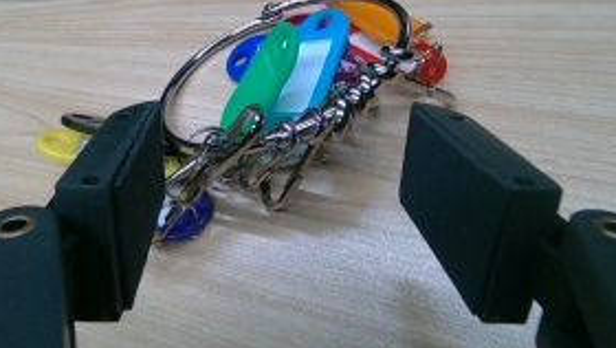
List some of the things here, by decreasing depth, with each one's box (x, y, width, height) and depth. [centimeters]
1. plastic key tag: [227, 35, 39, 46], 18.6 cm
2. plastic key tag: [350, 31, 33, 33], 16.9 cm
3. plastic key tag: [328, 0, 72, 46], 16.3 cm
4. plastic key tag: [266, 9, 84, 117], 15.5 cm
5. plastic key tag: [35, 128, 55, 37], 14.3 cm
6. plastic key tag: [156, 192, 57, 50], 13.8 cm
7. plastic key tag: [220, 22, 79, 108], 13.6 cm

